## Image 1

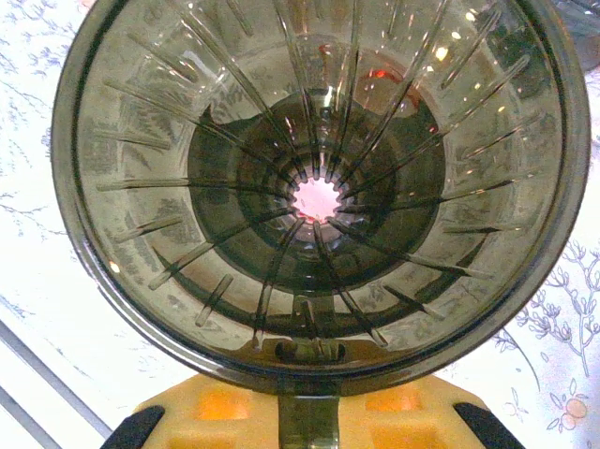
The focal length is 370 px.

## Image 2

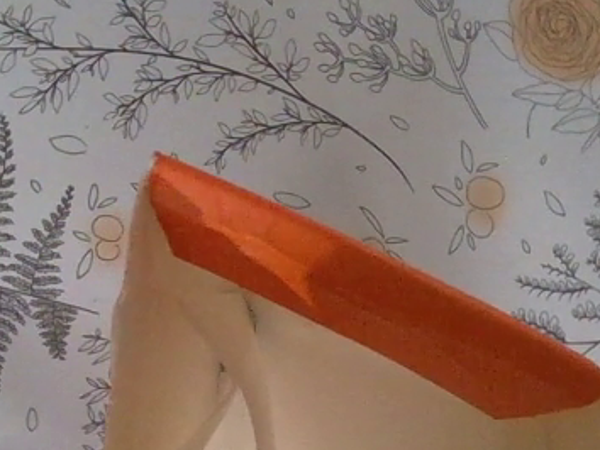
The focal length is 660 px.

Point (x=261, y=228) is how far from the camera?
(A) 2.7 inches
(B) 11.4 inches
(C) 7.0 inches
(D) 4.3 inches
(A) 2.7 inches
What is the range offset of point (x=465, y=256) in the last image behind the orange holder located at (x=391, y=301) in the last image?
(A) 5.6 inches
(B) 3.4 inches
(A) 5.6 inches
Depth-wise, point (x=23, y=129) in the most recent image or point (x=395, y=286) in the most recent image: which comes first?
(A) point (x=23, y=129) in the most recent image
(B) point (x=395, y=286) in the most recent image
(B) point (x=395, y=286) in the most recent image
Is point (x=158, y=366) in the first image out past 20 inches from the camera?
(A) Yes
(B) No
(B) No
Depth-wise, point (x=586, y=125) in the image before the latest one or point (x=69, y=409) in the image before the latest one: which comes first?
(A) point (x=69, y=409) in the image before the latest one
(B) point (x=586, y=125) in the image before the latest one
(B) point (x=586, y=125) in the image before the latest one
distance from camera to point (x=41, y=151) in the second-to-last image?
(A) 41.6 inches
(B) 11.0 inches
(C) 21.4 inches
(B) 11.0 inches
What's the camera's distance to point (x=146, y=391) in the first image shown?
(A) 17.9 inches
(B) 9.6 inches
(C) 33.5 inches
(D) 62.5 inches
(B) 9.6 inches
